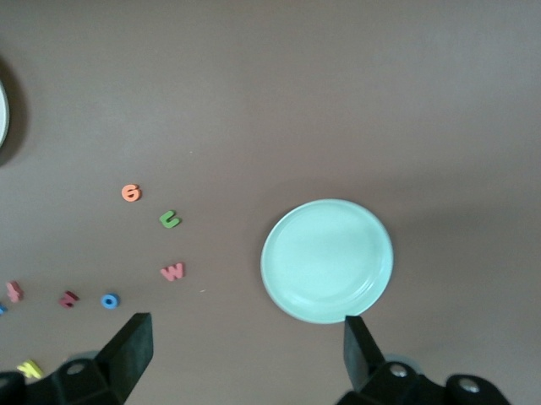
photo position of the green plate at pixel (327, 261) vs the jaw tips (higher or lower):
higher
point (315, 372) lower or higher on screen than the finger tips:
lower
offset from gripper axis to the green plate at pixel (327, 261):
100 millimeters right, then 70 millimeters down
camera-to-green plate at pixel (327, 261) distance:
514 millimeters
